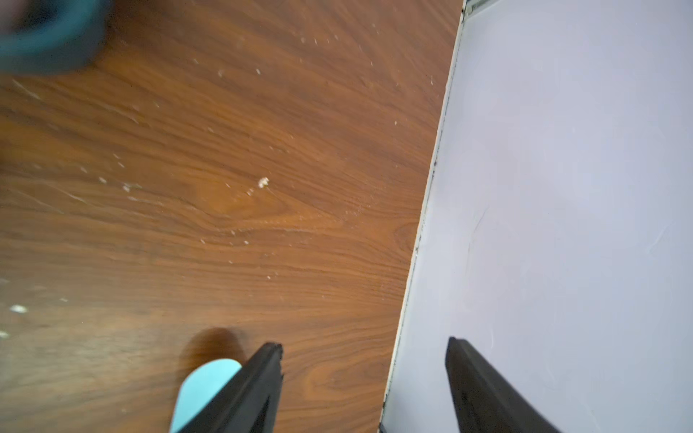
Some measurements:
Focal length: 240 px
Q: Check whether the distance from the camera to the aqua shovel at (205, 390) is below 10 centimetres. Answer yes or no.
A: no
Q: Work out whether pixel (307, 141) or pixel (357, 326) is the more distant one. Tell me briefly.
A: Pixel (357, 326), by depth.
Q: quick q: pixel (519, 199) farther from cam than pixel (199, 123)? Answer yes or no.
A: yes
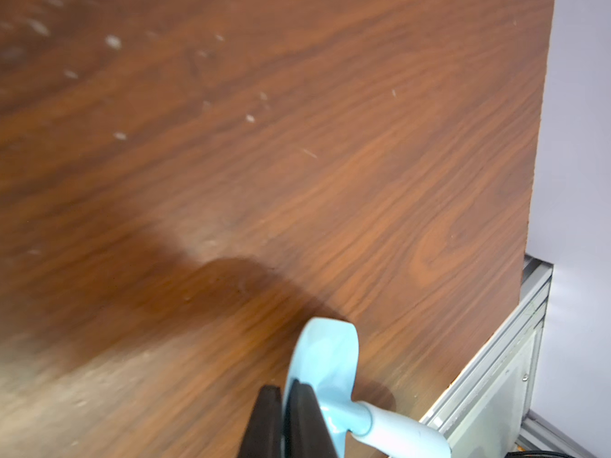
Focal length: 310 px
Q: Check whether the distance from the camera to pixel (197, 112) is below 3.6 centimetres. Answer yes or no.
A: no
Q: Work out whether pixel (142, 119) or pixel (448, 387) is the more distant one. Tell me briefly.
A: Pixel (448, 387), by depth.
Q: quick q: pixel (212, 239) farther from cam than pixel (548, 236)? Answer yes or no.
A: no
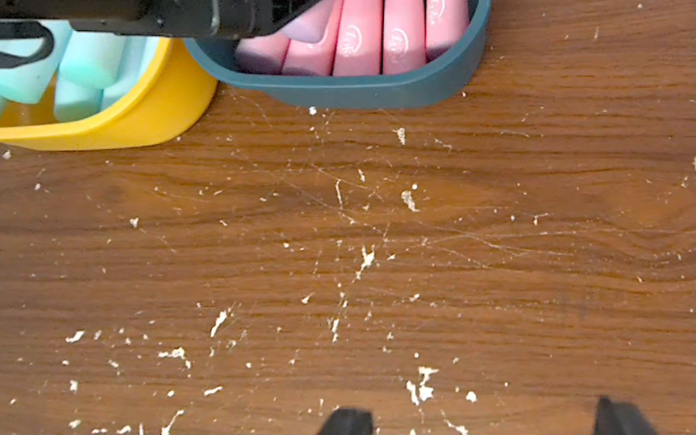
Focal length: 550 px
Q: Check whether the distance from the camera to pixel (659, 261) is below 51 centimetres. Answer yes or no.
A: yes
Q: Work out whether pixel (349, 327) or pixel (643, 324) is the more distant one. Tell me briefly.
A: Pixel (349, 327), by depth.
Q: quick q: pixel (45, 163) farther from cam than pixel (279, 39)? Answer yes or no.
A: yes
